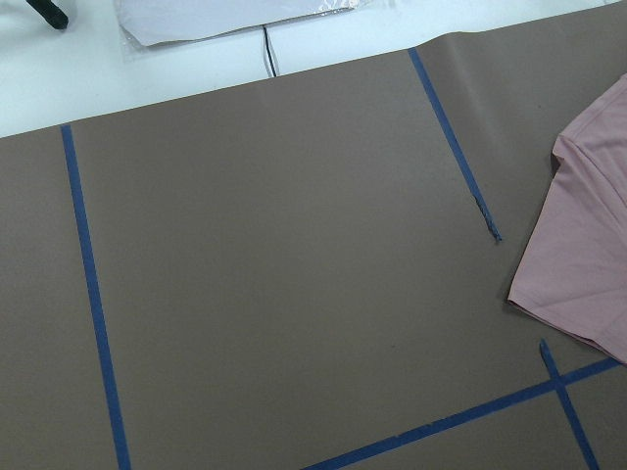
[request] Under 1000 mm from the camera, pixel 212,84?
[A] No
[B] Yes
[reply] B
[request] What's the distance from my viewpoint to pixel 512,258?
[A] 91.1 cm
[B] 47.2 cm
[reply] B
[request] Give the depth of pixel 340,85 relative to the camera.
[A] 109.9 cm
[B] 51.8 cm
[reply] B
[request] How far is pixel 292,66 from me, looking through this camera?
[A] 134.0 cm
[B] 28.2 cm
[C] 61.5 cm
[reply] C
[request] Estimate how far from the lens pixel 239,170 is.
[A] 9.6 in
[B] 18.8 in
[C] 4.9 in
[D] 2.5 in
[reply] B
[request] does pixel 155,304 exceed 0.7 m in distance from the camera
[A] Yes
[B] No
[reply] B
